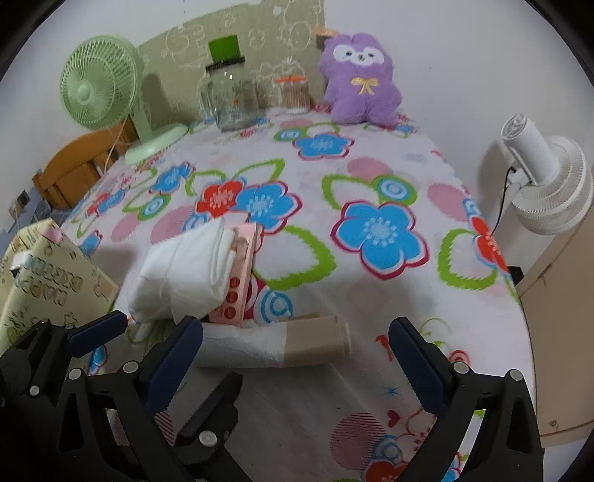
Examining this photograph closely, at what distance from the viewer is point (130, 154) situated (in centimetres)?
38.0

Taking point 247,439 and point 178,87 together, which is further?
point 178,87

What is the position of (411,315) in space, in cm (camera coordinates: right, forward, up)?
(7.5, 13.0, -4.0)

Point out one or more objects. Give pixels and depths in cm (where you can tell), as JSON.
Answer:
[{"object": "purple plush toy", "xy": [358, 80], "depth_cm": 27.9}, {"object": "glass jar", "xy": [230, 100]}, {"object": "rolled white-and-beige cloth", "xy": [275, 343], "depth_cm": 11.3}, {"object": "green fan", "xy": [100, 89]}, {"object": "pink package", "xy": [241, 278], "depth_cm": 15.2}, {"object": "white fan", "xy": [546, 189]}]

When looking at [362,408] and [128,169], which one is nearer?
[362,408]

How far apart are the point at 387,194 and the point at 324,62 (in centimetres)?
30.0

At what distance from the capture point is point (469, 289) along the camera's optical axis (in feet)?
0.433

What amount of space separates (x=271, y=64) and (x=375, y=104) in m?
0.255

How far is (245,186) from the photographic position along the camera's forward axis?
0.237 metres

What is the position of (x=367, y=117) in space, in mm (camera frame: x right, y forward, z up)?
(120, 318, 227)

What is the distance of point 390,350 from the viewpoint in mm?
118

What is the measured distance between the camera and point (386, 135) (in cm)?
29.4

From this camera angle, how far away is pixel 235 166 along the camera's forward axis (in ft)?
0.890

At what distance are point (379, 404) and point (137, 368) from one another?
11.8cm

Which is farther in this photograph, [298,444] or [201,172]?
[201,172]

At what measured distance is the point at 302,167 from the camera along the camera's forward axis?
0.248 metres

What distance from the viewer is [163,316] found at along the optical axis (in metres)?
0.129

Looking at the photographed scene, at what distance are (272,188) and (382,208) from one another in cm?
11.1
